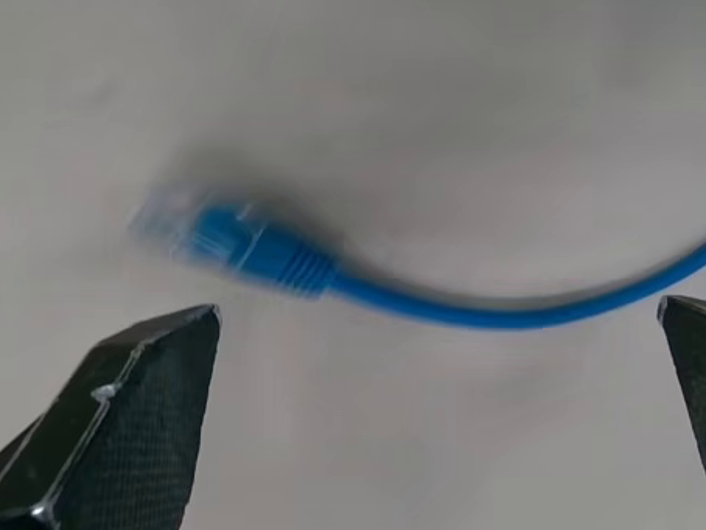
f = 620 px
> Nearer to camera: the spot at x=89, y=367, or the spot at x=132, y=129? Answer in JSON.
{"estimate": "spot at x=89, y=367"}
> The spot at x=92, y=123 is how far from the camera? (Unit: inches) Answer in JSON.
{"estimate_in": 4.4}
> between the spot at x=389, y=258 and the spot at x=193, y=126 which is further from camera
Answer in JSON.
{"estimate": "spot at x=389, y=258"}
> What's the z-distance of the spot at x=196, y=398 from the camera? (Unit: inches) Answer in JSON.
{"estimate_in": 3.6}
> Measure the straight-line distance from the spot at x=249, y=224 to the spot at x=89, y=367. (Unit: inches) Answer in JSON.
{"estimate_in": 2.2}
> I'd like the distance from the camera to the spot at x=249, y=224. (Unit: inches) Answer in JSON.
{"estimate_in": 4.9}
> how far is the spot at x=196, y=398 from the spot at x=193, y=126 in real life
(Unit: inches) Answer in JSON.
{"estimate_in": 2.1}
